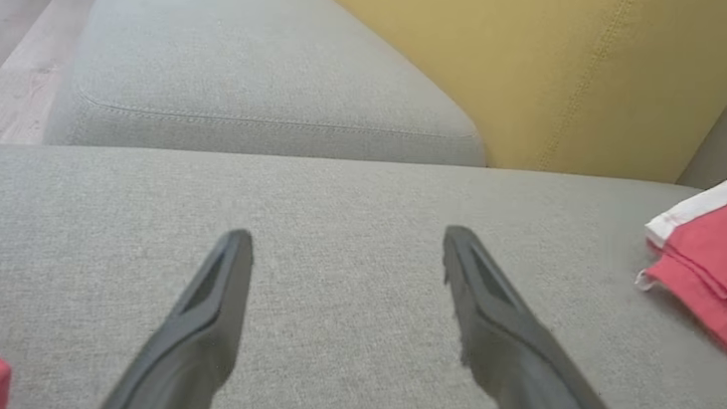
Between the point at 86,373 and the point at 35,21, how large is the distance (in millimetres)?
1845

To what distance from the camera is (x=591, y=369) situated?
258 mm

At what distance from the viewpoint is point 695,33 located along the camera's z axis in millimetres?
612

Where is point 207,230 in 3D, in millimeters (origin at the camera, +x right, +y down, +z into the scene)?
(-91, 15, 281)

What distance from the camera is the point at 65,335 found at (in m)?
0.20

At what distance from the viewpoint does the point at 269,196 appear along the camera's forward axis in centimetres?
33.1

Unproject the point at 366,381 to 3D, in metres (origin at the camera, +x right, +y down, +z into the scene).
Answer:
(0.001, 0.079, 0.217)

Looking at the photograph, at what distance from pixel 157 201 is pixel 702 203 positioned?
0.36 metres

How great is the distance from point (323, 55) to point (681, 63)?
1.555 feet

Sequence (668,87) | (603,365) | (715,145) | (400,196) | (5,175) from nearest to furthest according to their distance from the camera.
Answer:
(603,365) < (5,175) < (400,196) < (668,87) < (715,145)

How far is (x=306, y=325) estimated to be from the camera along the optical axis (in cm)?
23.6

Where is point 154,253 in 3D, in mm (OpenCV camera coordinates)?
(-111, 26, 254)

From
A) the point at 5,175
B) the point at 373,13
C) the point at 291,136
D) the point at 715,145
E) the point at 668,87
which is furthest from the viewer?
the point at 373,13

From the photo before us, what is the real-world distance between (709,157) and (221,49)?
751mm

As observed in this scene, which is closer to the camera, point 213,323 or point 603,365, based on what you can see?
point 213,323

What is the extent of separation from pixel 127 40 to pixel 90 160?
34.3 centimetres

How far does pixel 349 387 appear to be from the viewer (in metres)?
0.21

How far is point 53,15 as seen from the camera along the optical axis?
167.2cm

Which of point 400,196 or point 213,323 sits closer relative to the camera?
point 213,323

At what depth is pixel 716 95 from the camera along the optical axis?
27.15 inches

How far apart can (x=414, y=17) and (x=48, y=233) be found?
87.3cm

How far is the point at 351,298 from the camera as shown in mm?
259

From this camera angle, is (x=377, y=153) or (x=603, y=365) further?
(x=377, y=153)
